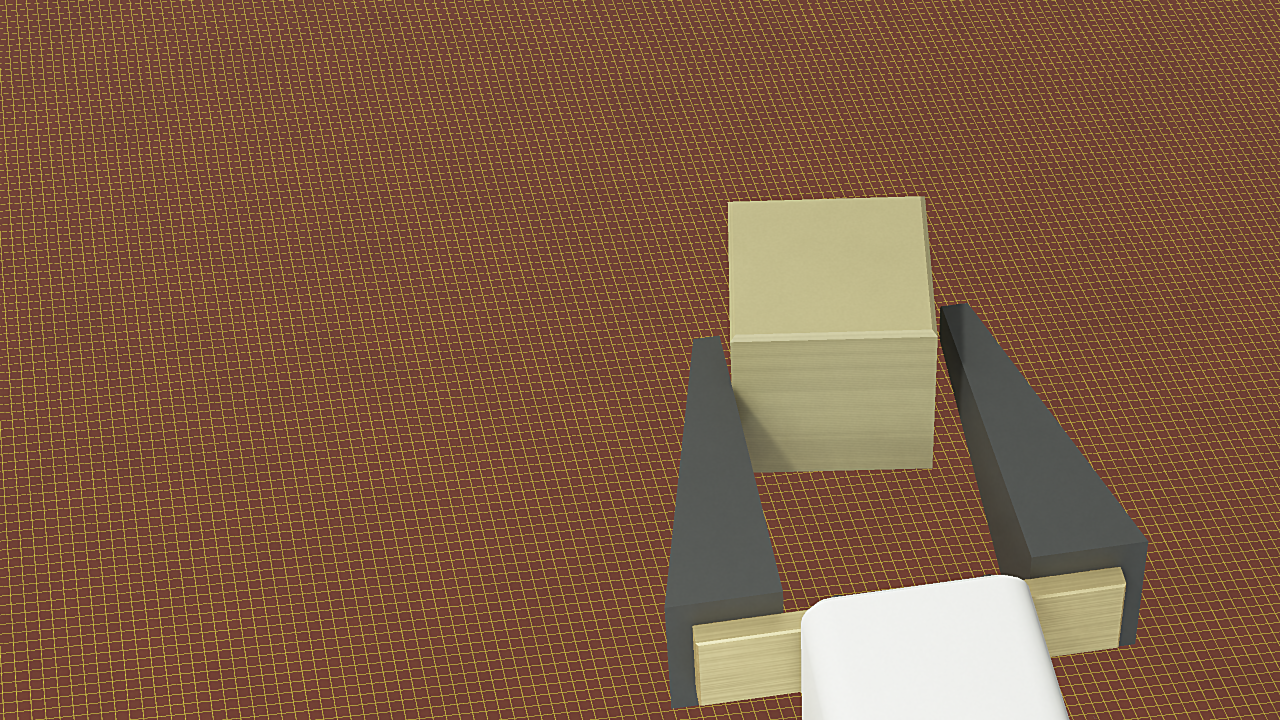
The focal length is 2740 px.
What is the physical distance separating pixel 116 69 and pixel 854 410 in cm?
178.2

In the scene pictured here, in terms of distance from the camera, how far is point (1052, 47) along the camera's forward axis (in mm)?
2501

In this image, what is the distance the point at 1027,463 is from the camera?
2.109 ft

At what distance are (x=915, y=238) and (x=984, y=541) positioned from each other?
134.3 cm

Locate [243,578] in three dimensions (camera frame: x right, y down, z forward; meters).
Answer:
(-0.278, 0.153, 1.920)

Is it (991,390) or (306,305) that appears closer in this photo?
(991,390)

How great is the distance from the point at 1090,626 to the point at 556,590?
4.326 ft

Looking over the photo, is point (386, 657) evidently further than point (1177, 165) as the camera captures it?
No

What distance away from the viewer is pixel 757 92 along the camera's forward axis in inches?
94.97

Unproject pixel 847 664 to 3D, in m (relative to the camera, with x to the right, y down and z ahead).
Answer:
(0.045, 0.066, 0.592)

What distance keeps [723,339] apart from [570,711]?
0.41 metres

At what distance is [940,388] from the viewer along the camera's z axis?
2.13 m

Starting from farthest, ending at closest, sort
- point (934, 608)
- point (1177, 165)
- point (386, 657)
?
point (1177, 165)
point (386, 657)
point (934, 608)

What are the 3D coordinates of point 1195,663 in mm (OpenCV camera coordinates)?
(390, 213, 1925)

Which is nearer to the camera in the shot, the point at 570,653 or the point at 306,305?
the point at 570,653

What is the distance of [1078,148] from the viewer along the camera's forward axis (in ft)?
7.82

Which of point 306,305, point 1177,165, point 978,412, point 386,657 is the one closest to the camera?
point 978,412

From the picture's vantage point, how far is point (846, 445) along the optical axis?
68.9 cm

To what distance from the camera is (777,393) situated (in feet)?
2.21

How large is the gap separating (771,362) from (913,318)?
36 millimetres

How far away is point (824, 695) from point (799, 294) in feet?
0.39

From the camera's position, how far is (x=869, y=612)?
602 mm

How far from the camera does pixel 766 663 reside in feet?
2.04
